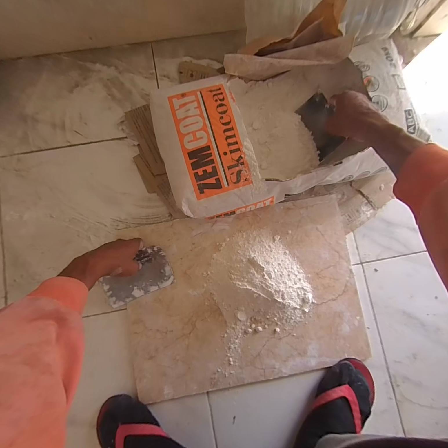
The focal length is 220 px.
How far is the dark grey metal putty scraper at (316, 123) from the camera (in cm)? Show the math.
Endpoints: (308, 98), (334, 151)
True span ≈ 12.3 cm
Span in pixels = √((334 − 308)² + (151 − 98)²) = 59 px
Distance from the camera = focal length × true span ÷ span in pixels = 220 × 12.3 ÷ 59 = 45.9 cm
